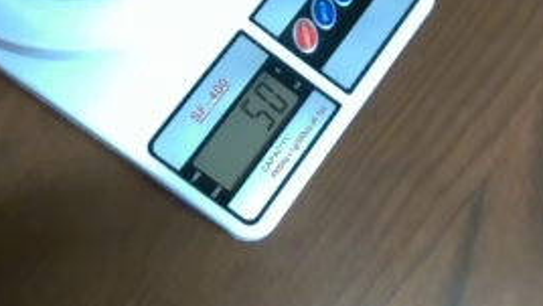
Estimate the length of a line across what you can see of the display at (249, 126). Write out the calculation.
Physical span ≈ 5.1 cm
Opposite edges: (211, 176), (283, 83)
Apparent span = sqrt((283 - 211)^2 + (176 - 83)^2) = 118 px
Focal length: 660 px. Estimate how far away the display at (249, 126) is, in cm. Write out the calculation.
Depth = focal length * physical span / apparent span = 660 * 5.1 / 118 = 28.5 cm
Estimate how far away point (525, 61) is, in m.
0.323
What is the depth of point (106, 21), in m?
0.263
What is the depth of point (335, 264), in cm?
28.9
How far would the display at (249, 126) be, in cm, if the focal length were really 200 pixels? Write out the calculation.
Depth = focal length * physical span / apparent span = 200 * 5.1 / 118 = 8.6 cm
